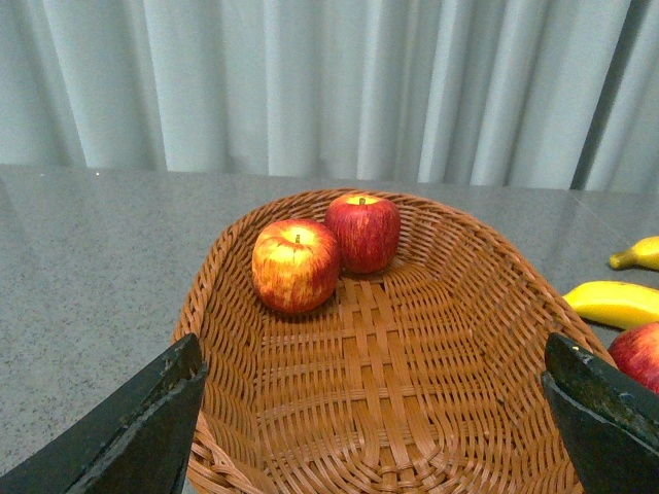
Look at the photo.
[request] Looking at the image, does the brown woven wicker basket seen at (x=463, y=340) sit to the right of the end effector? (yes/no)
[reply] Yes
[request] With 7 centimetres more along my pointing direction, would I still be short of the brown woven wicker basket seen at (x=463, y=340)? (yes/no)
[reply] Yes
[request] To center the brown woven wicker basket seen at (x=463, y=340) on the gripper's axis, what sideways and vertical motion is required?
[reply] 9.2 centimetres to the right / 14.0 centimetres down
